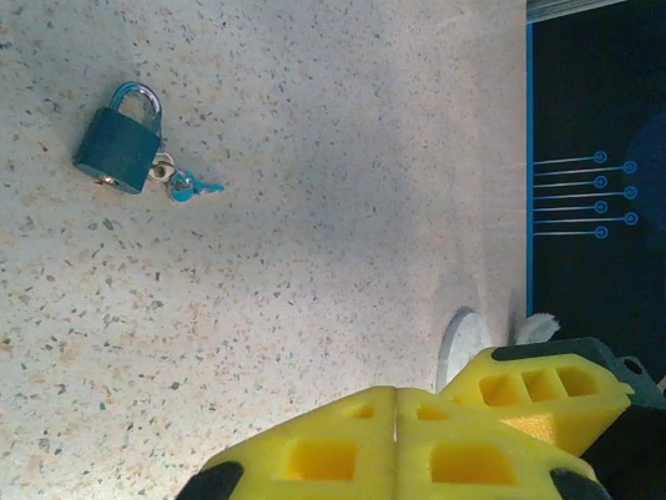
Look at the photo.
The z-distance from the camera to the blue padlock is seven inches.
